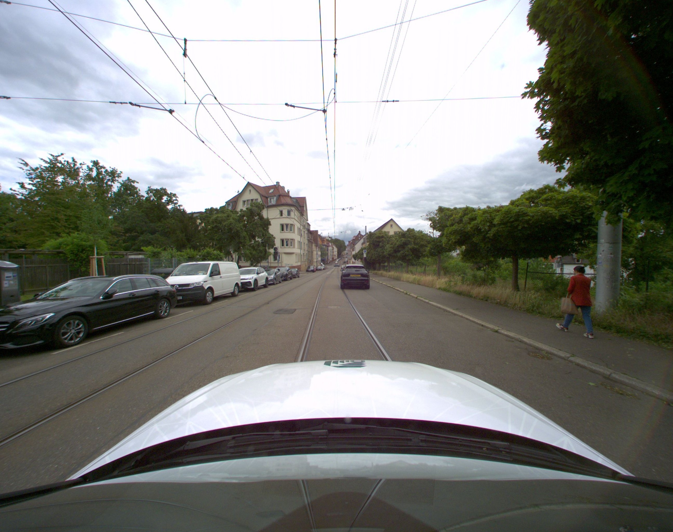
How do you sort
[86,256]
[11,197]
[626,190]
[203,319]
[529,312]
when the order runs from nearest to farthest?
[626,190]
[203,319]
[529,312]
[11,197]
[86,256]

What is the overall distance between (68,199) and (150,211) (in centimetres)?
2513

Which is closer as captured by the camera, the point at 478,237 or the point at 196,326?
the point at 196,326

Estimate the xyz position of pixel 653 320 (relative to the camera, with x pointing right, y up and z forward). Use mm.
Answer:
(6912, -1220, 5571)

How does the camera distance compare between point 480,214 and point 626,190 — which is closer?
point 626,190

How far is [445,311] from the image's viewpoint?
30.3 feet

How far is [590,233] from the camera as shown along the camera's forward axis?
7.19m

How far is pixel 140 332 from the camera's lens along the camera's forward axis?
20.0ft

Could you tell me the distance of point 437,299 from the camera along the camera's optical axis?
11.4m

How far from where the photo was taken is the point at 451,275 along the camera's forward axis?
16.4 metres

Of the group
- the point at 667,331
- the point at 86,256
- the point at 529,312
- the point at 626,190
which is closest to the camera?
the point at 626,190

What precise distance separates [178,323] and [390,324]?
583 centimetres

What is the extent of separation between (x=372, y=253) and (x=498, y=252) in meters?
23.3

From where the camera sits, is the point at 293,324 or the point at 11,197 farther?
the point at 11,197

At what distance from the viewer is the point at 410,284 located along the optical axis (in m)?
19.5

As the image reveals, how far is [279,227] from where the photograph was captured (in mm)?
55461

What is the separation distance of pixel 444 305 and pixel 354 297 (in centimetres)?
419

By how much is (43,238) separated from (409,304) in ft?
102

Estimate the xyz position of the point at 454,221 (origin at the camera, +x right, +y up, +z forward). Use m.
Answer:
(5.14, 1.93, 11.42)

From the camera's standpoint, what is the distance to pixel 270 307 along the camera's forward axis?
9516 mm

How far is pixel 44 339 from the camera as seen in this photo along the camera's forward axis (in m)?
4.85

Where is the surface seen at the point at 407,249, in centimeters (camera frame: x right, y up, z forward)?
(634, 144, 2402)

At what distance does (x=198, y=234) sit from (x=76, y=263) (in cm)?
2512
